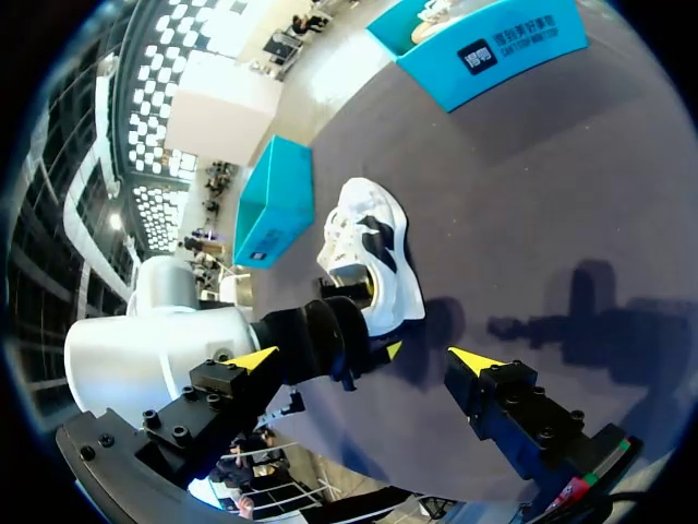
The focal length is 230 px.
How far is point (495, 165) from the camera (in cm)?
25.8
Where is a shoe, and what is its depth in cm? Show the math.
Location: (366, 224)
Opposite edges: (321, 266), (403, 249)
Apparent size = √((403 - 321)² + (266 - 249)²) = 84 px
Physical size ≈ 12.8 cm
Distance = focal length · physical size / apparent size = 230 · 12.8 / 84 = 35.0 cm
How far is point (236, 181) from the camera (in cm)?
573.7
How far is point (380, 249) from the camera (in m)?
0.321
